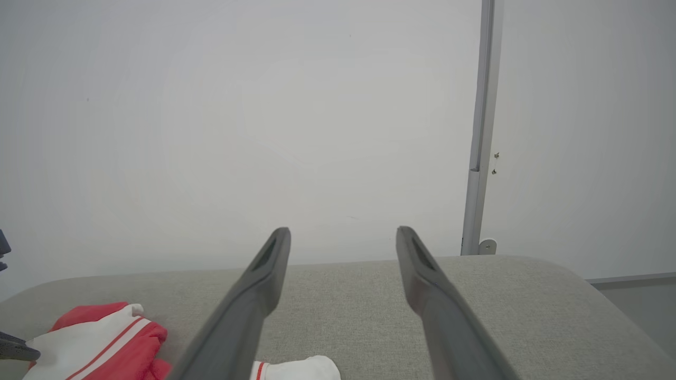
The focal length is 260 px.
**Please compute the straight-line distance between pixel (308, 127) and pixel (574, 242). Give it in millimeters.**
755 millimeters

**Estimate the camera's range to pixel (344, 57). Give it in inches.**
19.0 inches

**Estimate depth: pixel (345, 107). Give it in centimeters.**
51.3 centimeters

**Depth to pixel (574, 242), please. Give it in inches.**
26.9 inches

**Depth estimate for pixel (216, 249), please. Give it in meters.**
0.623 meters

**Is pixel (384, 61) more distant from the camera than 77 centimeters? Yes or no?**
no

